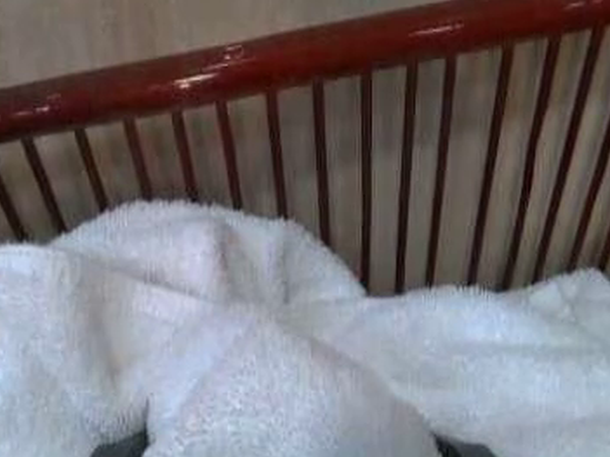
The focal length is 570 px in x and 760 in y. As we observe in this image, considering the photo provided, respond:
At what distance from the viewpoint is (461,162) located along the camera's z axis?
11.19 inches

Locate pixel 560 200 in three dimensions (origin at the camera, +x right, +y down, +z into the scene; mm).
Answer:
(136, -11, 308)

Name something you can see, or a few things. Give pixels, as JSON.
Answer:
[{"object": "towel", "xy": [221, 341]}]

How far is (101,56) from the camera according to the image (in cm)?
25.3

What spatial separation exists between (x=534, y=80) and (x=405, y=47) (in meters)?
0.070

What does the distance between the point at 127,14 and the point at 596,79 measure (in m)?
0.216

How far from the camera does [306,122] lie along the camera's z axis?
0.260 m

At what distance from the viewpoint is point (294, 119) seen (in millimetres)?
258

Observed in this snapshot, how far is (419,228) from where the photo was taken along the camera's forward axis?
0.296 meters

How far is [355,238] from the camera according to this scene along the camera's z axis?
0.287 metres

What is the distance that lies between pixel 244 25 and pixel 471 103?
110mm

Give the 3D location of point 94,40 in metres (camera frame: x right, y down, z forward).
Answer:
(-0.095, -0.064, 0.249)

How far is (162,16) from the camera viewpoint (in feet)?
0.816

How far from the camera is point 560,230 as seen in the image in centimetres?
31.7
